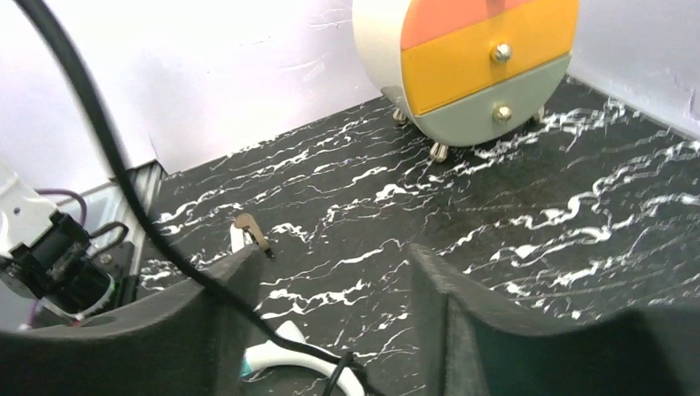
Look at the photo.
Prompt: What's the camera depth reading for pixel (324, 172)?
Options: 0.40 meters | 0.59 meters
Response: 0.59 meters

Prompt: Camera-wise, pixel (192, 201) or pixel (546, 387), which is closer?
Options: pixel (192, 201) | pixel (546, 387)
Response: pixel (546, 387)

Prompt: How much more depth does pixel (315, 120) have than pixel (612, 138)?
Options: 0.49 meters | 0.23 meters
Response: 0.23 meters

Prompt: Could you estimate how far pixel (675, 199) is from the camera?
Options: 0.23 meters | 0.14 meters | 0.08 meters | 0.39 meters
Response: 0.39 meters

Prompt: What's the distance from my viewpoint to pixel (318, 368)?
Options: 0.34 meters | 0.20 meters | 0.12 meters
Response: 0.34 meters

